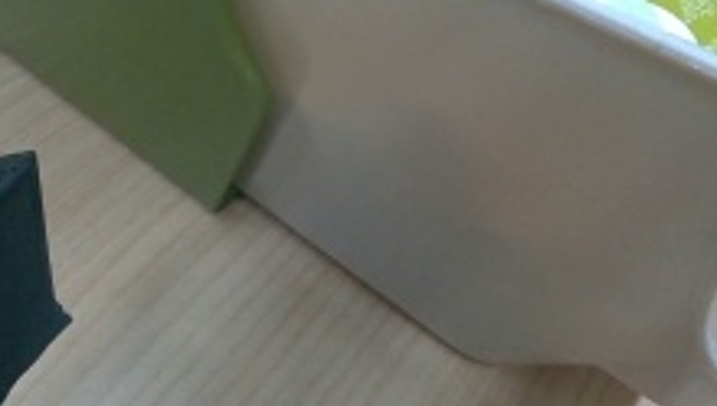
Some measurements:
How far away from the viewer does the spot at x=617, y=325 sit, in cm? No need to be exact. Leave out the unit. 12
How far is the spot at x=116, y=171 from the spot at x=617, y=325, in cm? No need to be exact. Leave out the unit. 15
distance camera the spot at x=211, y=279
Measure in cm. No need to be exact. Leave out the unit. 19
